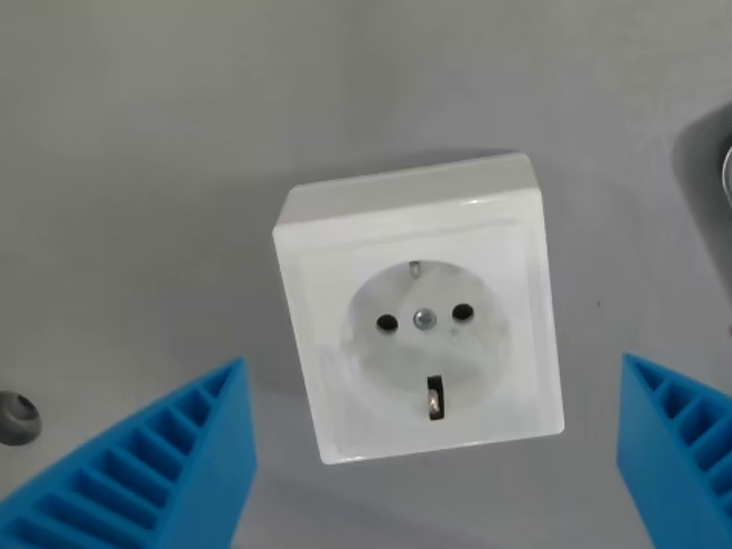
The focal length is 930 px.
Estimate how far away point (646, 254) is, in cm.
25.8
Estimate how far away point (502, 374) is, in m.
0.219
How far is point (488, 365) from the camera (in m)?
0.224
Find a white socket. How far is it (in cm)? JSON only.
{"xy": [415, 272], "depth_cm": 22.4}
